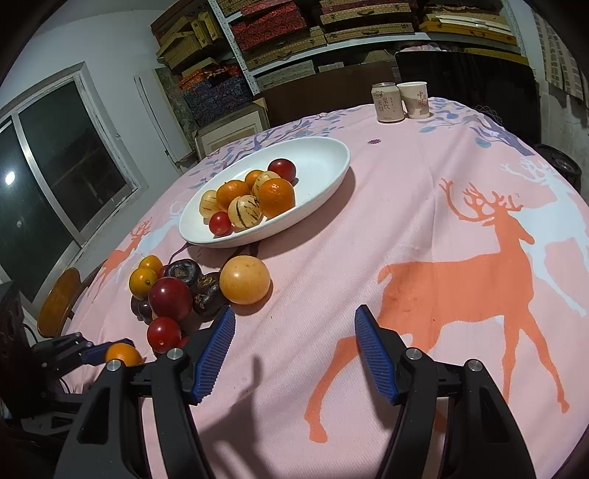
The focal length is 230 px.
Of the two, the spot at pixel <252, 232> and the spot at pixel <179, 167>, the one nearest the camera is the spot at pixel <252, 232>.
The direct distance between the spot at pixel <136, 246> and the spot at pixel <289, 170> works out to 353 mm.
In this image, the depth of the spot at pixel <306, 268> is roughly 192 mm.
